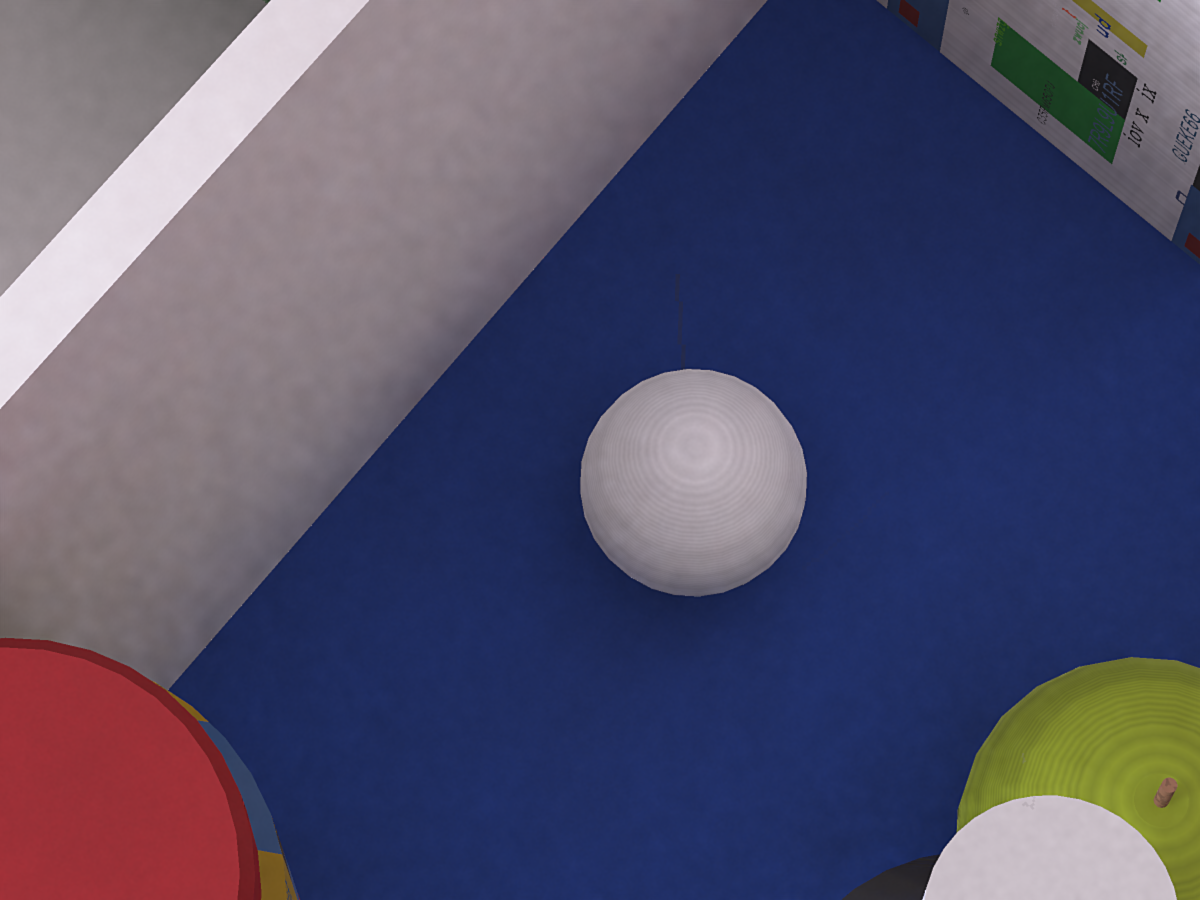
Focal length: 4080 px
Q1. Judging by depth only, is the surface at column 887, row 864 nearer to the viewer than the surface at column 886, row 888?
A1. No

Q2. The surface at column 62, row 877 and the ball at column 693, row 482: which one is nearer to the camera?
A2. The surface at column 62, row 877

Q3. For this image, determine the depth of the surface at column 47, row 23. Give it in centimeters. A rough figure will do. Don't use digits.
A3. Seventy-six centimetres

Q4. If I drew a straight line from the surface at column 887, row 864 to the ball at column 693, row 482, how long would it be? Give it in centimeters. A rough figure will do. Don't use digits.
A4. Eight centimetres

